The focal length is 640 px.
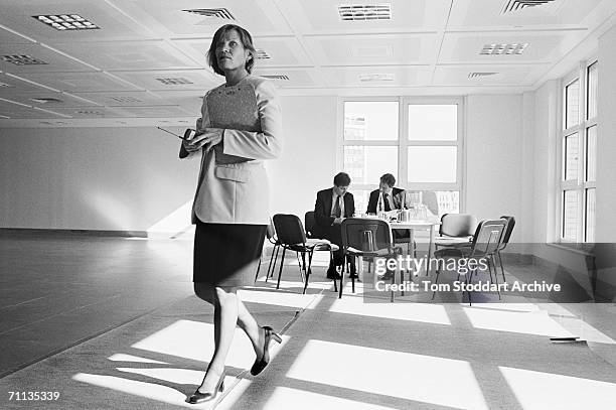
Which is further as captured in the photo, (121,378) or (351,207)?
(351,207)

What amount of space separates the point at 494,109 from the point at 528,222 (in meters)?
2.08

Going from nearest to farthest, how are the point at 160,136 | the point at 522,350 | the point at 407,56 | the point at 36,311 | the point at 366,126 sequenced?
the point at 522,350
the point at 36,311
the point at 407,56
the point at 366,126
the point at 160,136

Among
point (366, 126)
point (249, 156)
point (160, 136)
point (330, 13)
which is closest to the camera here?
point (249, 156)

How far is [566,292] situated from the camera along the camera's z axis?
25.1ft

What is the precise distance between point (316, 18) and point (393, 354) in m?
4.21

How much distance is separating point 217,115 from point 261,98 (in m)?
0.23

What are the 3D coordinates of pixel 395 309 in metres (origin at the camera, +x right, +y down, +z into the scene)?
(0.82, 0.98, 5.96)

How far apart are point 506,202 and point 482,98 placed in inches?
75.3

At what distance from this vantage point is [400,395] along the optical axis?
3221 mm

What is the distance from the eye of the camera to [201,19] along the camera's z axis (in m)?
7.05

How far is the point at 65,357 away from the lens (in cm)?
387

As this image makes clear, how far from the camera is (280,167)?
38.3ft

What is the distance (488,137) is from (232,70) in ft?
29.7

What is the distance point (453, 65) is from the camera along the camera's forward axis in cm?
927

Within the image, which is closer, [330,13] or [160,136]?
[330,13]

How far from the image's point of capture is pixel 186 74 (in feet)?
32.8

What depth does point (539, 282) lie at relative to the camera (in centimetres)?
834

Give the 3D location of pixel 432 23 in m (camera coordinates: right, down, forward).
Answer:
(1.40, -2.04, 7.17)

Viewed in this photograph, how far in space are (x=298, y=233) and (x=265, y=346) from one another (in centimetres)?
391

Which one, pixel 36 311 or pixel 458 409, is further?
pixel 36 311

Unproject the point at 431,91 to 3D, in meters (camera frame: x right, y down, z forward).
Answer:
(2.18, -2.01, 11.24)

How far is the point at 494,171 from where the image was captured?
11336 mm
